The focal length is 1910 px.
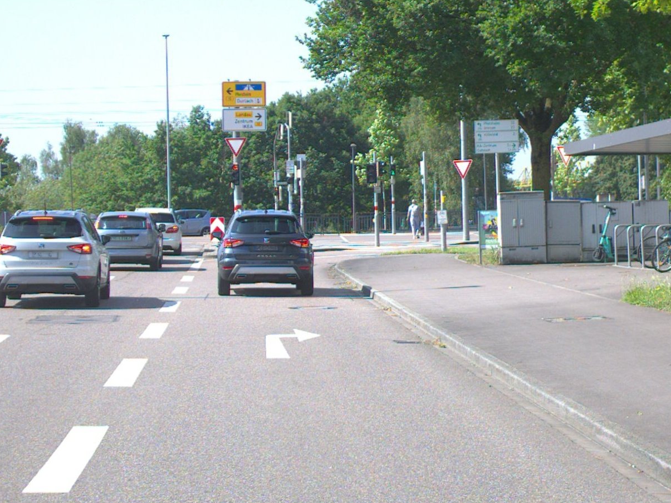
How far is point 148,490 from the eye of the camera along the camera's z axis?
10.6 meters

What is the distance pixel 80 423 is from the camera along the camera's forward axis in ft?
45.1

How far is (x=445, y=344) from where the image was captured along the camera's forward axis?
2209cm

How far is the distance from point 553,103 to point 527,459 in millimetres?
34381

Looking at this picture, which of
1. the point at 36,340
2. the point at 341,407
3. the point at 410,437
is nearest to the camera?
the point at 410,437

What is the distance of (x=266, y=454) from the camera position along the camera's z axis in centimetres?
1213

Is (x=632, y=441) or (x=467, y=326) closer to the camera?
(x=632, y=441)

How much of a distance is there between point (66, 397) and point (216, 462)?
417 cm

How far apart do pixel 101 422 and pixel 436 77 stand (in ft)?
102

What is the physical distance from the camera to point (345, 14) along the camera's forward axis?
158 ft

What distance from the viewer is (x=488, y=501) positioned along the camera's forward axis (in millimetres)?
10201

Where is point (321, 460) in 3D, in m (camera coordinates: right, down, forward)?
(-0.09, 1.28, 11.82)

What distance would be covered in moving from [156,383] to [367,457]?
5.27 metres

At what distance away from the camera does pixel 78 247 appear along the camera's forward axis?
2951 cm

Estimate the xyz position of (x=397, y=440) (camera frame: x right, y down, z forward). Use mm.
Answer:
(424, 1273, 12935)

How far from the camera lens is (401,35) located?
45.5m

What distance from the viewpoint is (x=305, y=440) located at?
12.9 m

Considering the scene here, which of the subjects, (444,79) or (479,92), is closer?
(444,79)

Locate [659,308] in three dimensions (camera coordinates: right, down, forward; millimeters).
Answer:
(4277, 752, 25151)

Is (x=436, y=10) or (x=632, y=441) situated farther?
(x=436, y=10)

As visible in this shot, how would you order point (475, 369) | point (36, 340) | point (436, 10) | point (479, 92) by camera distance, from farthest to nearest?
point (479, 92) > point (436, 10) > point (36, 340) > point (475, 369)

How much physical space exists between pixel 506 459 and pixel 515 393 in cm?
448

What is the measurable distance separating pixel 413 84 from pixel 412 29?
4.98 feet
